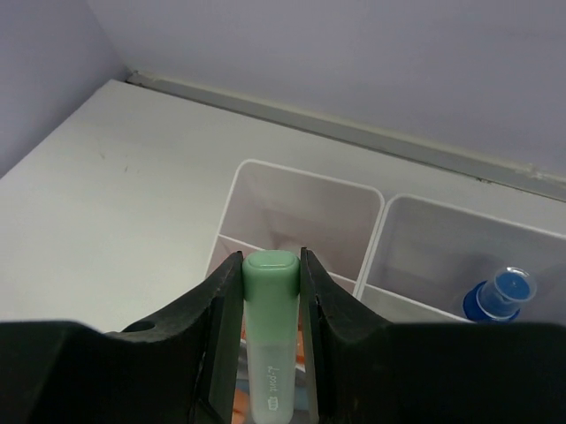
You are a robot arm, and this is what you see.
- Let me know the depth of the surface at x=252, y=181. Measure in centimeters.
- 23.4cm
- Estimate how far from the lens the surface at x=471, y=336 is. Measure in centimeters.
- 3.3cm
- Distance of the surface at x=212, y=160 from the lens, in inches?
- 16.7in
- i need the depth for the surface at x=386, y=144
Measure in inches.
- 15.6in
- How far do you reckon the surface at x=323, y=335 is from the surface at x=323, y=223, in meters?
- 0.177m
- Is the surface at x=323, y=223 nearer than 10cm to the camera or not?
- nope
